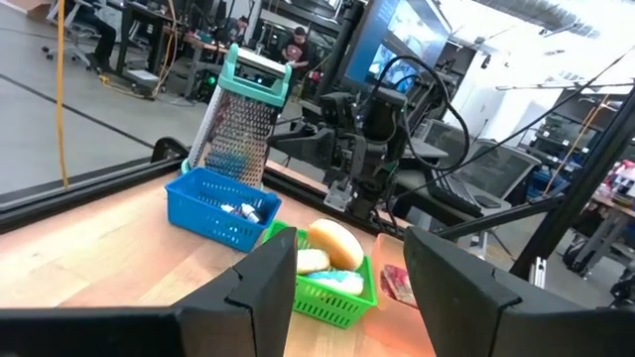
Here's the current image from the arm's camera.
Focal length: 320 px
Estimate depth: pixel column 159, row 272.
0.37m
How far does pixel column 126, row 66 lie from the point of view of this shot?
4.15m
Give me the depth of pixel column 23, row 65.
3.27m
